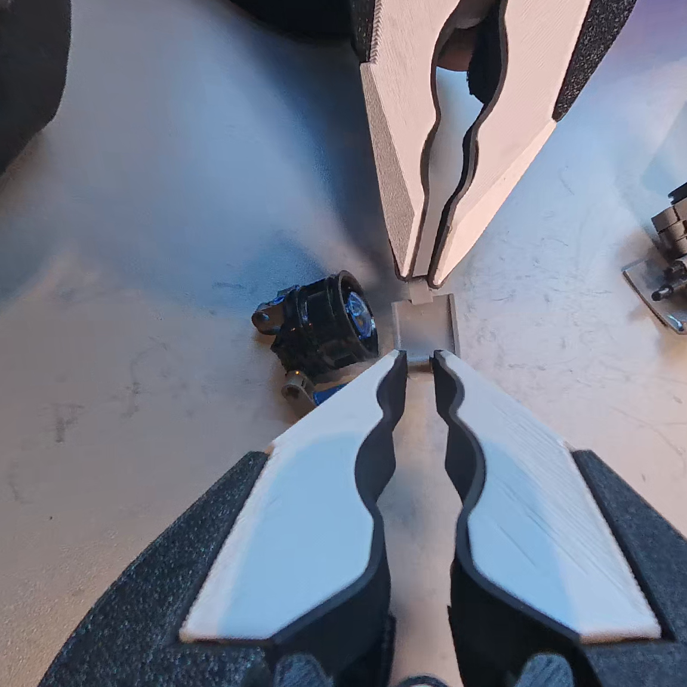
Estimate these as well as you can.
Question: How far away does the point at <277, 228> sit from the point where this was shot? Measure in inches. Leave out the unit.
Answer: 8.1

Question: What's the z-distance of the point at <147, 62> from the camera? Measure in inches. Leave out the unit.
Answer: 9.4

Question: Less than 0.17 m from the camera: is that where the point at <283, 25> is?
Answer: No

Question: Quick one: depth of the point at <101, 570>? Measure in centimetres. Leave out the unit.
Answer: 14.3

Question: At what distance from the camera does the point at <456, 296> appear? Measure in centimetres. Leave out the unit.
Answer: 20.3

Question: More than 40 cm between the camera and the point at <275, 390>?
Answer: No

